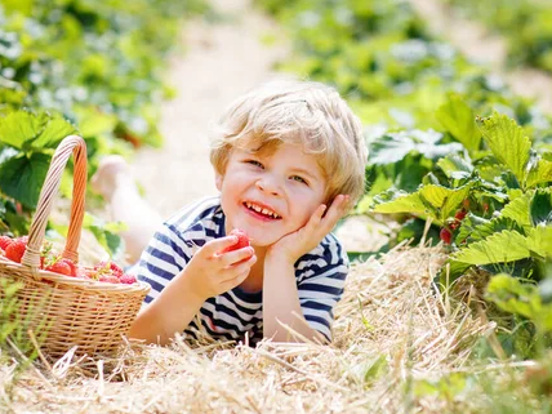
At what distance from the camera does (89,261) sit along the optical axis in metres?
3.44

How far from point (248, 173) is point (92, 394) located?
2.91 feet

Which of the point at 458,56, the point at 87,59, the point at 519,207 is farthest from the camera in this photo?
the point at 458,56

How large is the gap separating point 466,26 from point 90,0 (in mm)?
8626

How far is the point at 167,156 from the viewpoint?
5.92 metres

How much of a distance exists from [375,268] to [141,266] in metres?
0.90

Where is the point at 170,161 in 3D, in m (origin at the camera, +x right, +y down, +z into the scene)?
(-0.76, -0.32, 5.76)

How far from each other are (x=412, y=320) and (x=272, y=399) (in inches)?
23.2

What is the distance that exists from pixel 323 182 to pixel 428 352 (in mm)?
706

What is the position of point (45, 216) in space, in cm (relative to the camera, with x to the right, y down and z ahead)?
(-62, 2, 215)

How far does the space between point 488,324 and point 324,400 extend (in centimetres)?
59

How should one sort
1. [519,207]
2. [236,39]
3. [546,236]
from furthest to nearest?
[236,39] > [519,207] > [546,236]

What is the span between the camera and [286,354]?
2.29m

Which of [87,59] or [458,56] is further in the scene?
[458,56]

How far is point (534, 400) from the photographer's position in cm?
180

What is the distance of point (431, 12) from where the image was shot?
56.2 feet

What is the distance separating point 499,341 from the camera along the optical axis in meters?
2.19

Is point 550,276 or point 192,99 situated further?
point 192,99

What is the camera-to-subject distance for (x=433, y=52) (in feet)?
26.7

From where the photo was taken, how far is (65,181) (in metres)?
3.41

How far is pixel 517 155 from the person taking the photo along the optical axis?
8.42 feet

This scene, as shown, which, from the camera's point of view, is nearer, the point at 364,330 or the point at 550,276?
the point at 550,276

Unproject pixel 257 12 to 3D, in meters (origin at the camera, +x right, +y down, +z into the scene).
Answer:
(-0.41, -4.23, 17.45)
